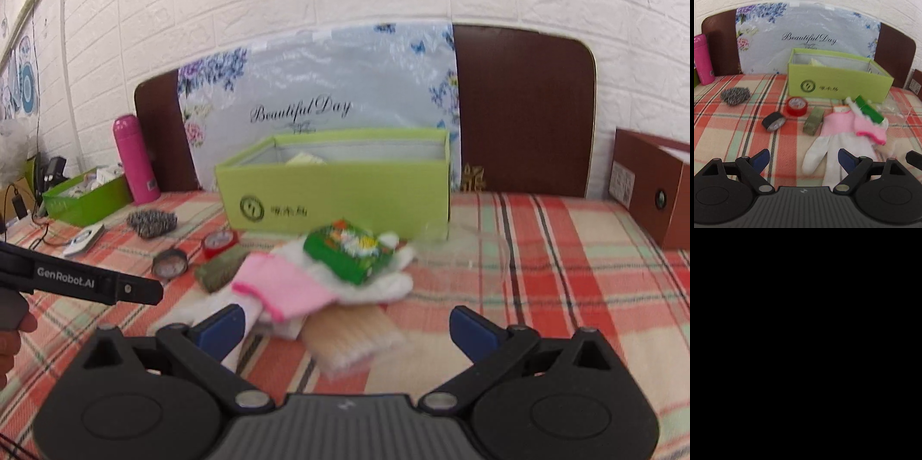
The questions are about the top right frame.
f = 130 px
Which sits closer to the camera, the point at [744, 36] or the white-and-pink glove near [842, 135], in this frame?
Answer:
white-and-pink glove near [842, 135]
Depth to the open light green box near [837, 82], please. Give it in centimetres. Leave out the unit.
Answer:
30.1
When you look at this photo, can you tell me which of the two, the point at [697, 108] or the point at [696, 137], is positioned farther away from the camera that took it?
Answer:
point at [697, 108]
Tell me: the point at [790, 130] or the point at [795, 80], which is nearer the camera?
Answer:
point at [790, 130]
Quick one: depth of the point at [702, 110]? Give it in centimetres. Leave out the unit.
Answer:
25.7
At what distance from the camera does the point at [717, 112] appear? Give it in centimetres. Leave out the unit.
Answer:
26.0
